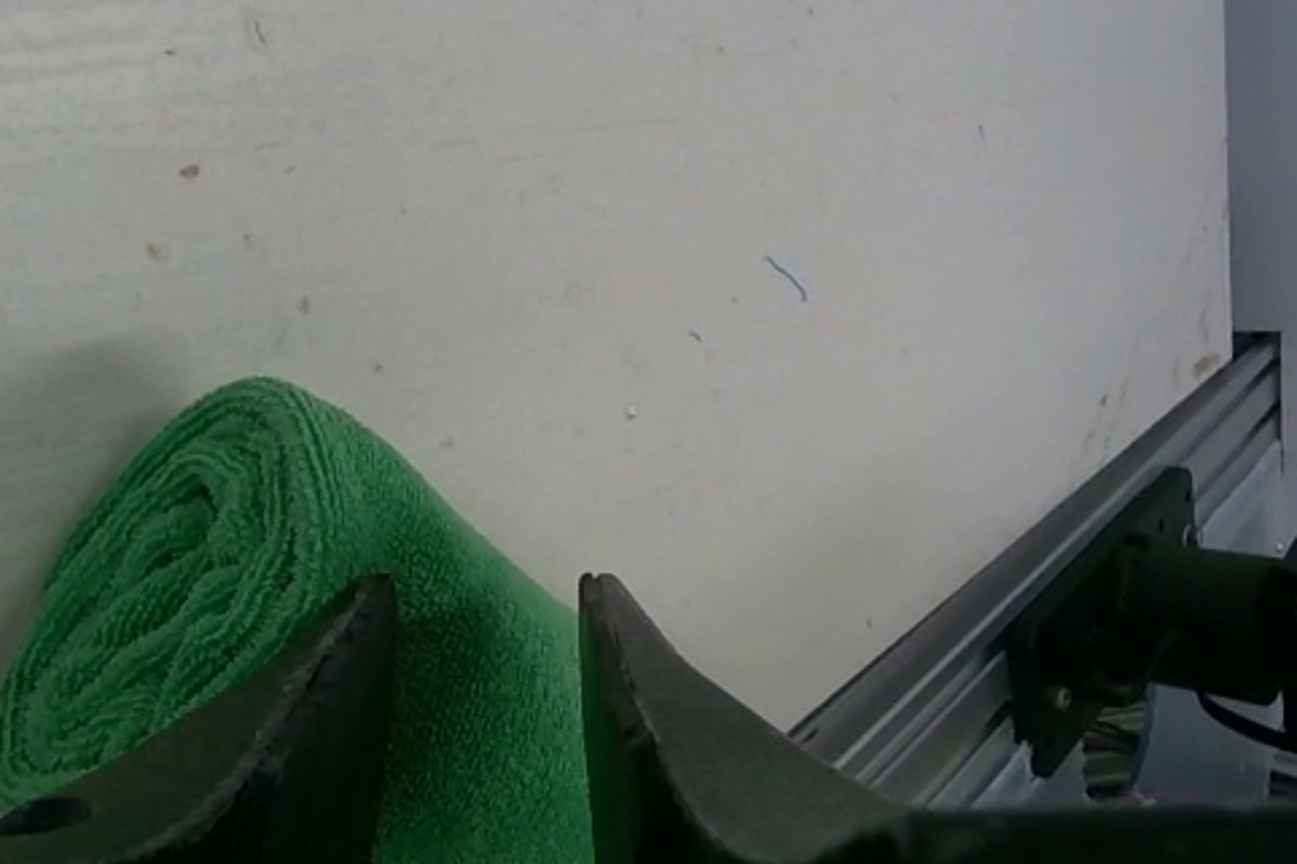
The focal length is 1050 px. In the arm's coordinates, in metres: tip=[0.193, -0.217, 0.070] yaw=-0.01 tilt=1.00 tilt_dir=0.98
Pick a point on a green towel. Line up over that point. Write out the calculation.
Green towel: pixel (267, 499)
Going straight down, the gripper lands at: (446, 577)
Error right in the picture ~ -0.022 m
Error up in the picture ~ 0.012 m
Picture right, in the arm's axes = (cos(yaw), sin(yaw)) = (cos(-0.01), sin(-0.01)) = (1.000, -0.010)
Picture up, in the arm's axes = (-sin(yaw), cos(yaw)) = (0.010, 1.000)
Move = error right * picture right + error up * picture up = -0.022 * (1.000, -0.010) + 0.012 * (0.010, 1.000) = (-0.022, 0.012) m
Target = tip + move = (0.193, -0.217) + (-0.022, 0.012) = (0.171, -0.205) m
Distance to move = sqrt((-0.022)**2 + 0.012**2) = 0.025 m
Lined up before moving (within 0.02 m)? 0.025 >= 0.02, so no
